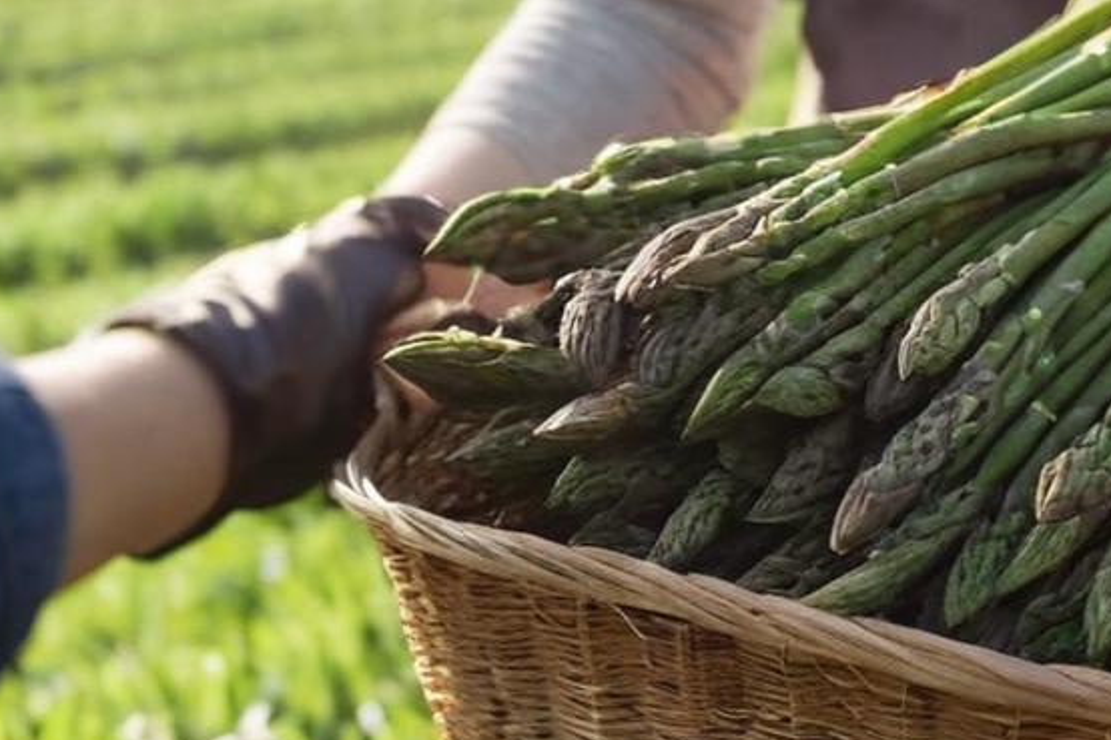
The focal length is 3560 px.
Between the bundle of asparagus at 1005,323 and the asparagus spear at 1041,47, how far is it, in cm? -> Approximately 14 centimetres.
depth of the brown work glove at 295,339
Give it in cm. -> Approximately 125 centimetres.
